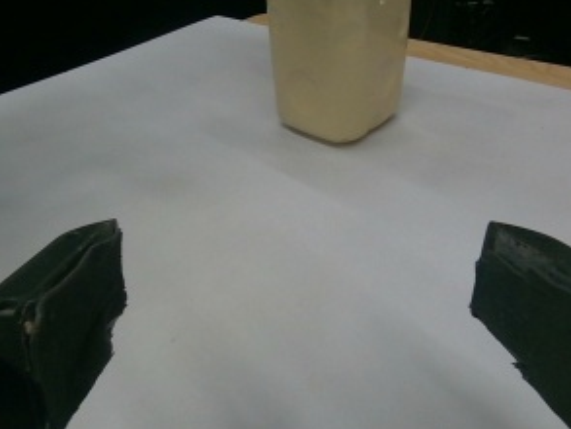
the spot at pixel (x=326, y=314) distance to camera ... 21.2cm
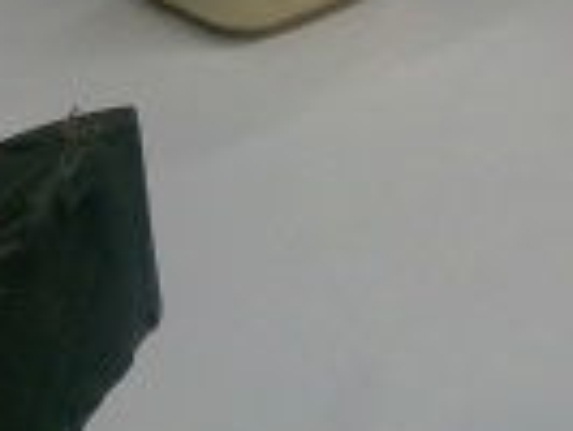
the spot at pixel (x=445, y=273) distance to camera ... 23.5cm
